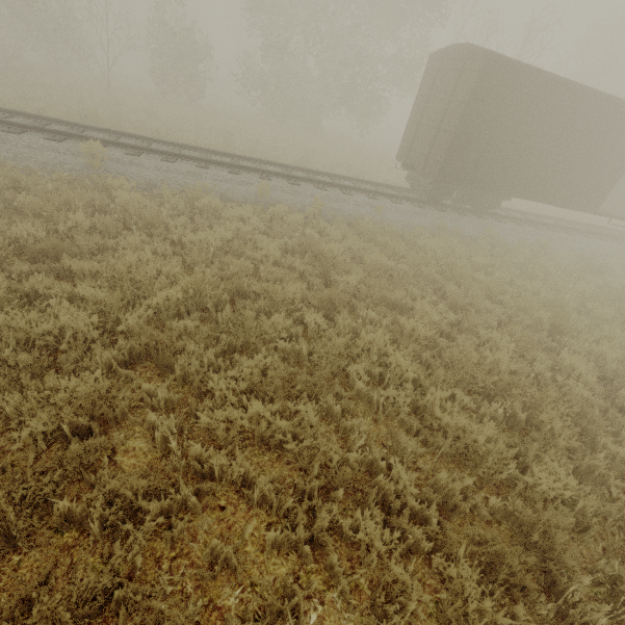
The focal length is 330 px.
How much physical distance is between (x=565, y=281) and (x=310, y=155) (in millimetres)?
14082

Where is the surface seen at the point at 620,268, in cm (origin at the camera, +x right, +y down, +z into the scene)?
(1231, -175, 1327)

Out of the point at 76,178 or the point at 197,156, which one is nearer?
the point at 76,178

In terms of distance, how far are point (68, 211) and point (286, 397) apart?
19.0 feet

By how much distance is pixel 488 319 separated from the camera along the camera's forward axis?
709 cm

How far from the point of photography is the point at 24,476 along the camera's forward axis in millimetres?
2687

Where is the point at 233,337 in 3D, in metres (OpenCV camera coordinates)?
(-1.15, 0.36, 4.84)

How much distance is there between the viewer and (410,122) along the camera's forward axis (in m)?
13.3

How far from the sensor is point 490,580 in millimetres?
3013

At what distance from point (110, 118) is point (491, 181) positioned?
16024mm

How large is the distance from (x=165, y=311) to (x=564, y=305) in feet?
29.8

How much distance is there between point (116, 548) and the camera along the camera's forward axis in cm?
265

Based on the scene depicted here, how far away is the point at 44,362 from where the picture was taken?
3840 mm

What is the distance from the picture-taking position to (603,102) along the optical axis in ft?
36.5

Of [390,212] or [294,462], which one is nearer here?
[294,462]

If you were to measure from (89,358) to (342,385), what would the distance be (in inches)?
133

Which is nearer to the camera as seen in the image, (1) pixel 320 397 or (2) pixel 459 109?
(1) pixel 320 397

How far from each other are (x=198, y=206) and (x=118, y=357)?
17.5 feet

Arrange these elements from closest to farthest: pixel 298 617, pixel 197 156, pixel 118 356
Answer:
pixel 298 617
pixel 118 356
pixel 197 156

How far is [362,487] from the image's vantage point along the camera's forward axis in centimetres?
343

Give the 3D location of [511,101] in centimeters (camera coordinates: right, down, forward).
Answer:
(628, -668, 1046)

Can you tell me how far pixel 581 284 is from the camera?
9.82 m

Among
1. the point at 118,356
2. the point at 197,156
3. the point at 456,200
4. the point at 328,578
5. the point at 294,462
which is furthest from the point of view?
the point at 456,200
